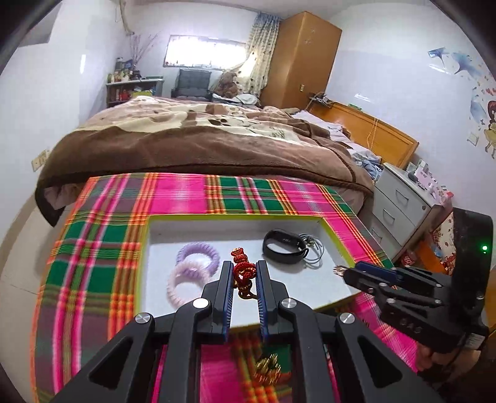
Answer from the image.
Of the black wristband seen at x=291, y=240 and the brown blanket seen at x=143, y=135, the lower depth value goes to the black wristband.
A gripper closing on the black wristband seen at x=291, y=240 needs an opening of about 6.8 cm.
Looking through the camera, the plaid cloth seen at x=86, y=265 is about 17.6 cm away.
